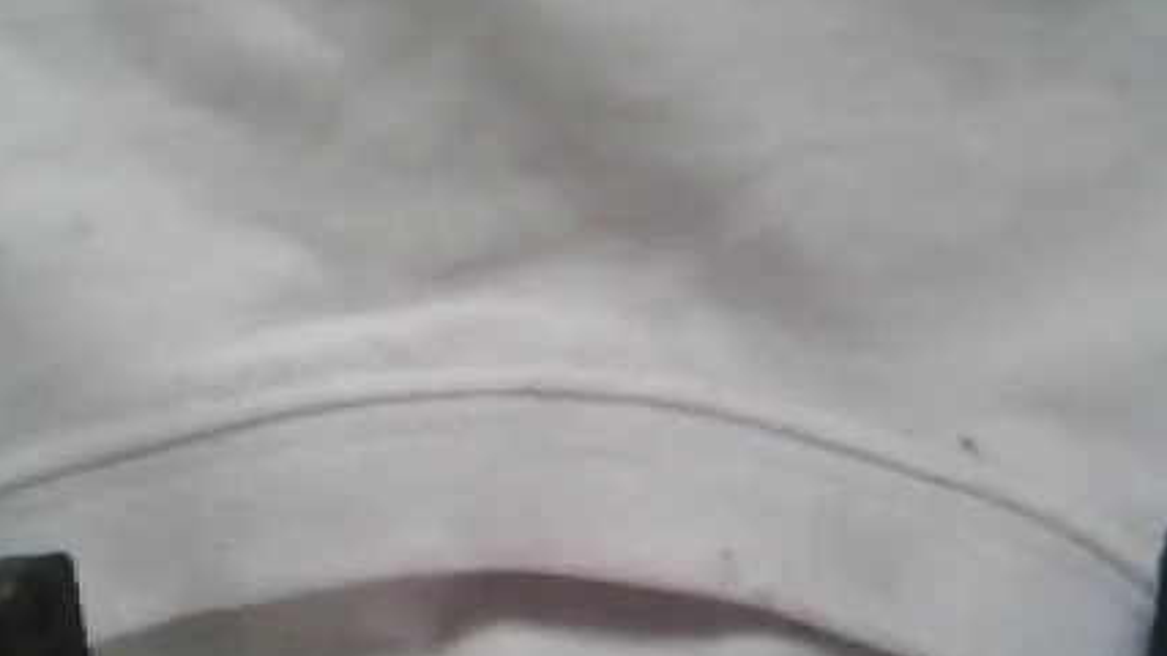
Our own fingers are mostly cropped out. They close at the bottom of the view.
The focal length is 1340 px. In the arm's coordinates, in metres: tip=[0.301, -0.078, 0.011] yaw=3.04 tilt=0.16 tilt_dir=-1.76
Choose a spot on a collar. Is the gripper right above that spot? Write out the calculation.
Collar: pixel (556, 479)
Where the gripper would land: (615, 569)
Gap right in the picture ≈ -0.007 m
Gap up in the picture ≈ 0.008 m
Picture right, in the arm's axes = (cos(yaw), sin(yaw)) = (cos(3.04), sin(3.04)) = (-0.995, 0.101)
Picture up, in the arm's axes = (-sin(yaw), cos(yaw)) = (-0.101, -0.995)
Move = gap right · picture right + gap up · picture up = -0.007 · (-0.995, 0.101) + 0.008 · (-0.101, -0.995) = (0.006, -0.009) m
Target = tip + move = (0.301, -0.078) + (0.006, -0.009) = (0.307, -0.087) m
Distance to move = √(0.006² + (-0.009)²) = 0.011 m
Lined up (within 0.02 m)? 0.011 < 0.02, so yes
